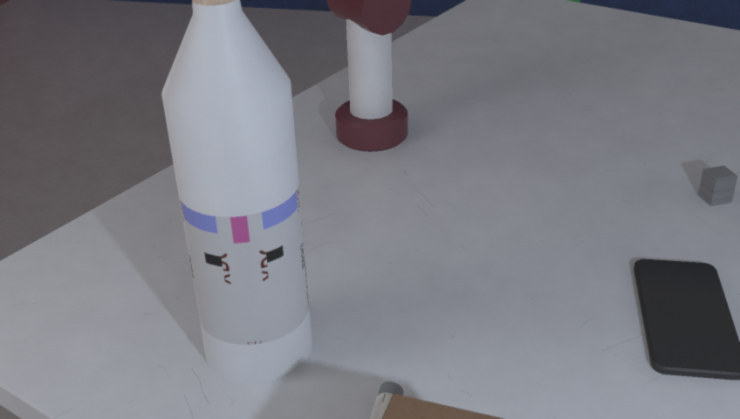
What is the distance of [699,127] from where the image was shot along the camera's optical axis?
1.032m

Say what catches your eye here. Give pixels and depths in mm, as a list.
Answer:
- block (717, 185): 866 mm

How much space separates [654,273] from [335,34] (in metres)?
2.662

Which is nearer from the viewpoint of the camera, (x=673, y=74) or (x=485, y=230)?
(x=485, y=230)

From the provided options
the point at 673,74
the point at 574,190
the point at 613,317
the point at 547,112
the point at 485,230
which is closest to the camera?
the point at 613,317

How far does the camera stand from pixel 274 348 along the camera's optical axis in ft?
2.179

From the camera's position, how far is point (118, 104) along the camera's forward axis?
2.811 metres

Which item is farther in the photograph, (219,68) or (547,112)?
(547,112)

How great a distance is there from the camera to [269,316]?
0.647 m

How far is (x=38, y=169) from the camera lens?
244.6cm

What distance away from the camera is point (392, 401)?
1.712 feet

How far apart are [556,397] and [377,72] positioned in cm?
44.9

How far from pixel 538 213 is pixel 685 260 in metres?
0.150

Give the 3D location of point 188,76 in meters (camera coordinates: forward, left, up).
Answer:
(0.558, 0.117, 0.086)

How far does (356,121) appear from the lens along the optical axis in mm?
990

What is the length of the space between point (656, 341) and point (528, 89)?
1.696 ft

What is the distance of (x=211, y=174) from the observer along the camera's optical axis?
0.579m

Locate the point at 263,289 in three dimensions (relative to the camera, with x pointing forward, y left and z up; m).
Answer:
(0.632, 0.078, -0.059)
